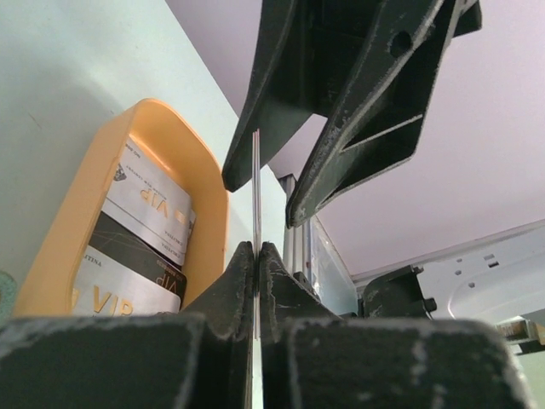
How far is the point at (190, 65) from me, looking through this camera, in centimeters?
about 42 centimeters

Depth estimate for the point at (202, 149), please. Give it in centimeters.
about 28 centimeters

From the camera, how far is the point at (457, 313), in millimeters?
about 330 millimeters

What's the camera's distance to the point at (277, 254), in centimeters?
about 13 centimeters

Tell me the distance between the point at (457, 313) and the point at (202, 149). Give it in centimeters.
about 27 centimeters

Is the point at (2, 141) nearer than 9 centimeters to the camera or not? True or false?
false

